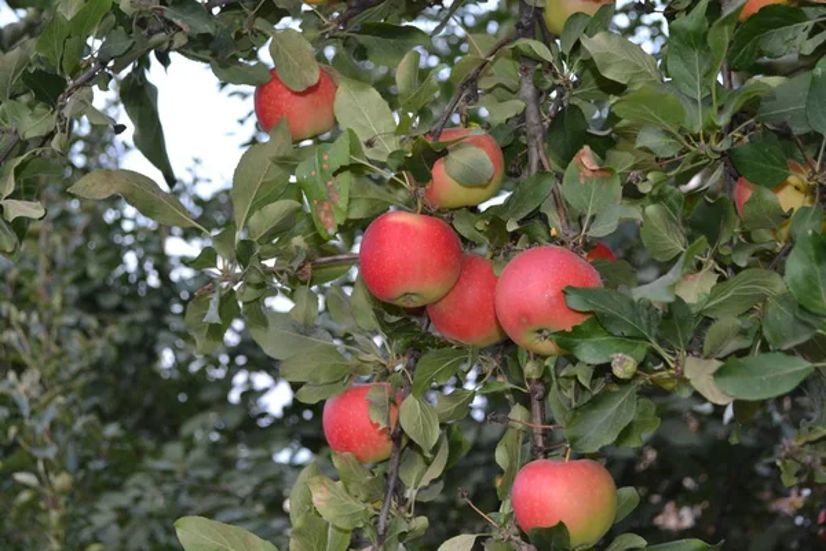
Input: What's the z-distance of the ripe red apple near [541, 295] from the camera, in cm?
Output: 100.0 cm
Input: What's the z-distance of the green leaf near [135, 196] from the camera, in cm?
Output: 112.1 cm
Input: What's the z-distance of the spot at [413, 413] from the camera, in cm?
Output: 109.4 cm
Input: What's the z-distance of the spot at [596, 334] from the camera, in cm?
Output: 97.2 cm
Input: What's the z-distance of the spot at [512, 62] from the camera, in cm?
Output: 118.3 cm
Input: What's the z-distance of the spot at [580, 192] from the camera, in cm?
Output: 104.4 cm
